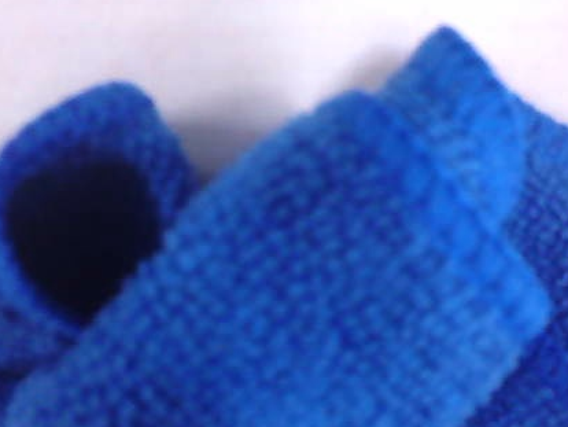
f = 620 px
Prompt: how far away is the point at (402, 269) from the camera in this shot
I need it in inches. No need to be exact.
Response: approx. 3 in

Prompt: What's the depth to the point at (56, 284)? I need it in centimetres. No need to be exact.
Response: approx. 9 cm

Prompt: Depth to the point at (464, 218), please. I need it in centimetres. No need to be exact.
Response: approx. 7 cm

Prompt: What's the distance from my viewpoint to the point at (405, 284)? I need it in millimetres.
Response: approx. 68 mm

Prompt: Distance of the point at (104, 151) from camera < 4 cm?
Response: no

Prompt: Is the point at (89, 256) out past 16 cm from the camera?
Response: no

